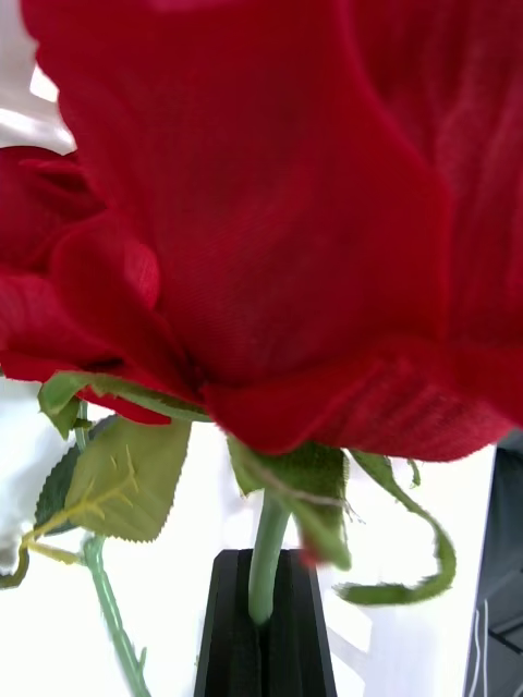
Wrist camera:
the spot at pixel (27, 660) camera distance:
6.3 inches
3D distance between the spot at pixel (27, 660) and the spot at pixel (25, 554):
1.7 inches
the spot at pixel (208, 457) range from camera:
7.9 inches
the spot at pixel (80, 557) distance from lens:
6.7 inches
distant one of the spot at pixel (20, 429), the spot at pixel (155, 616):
the spot at pixel (155, 616)
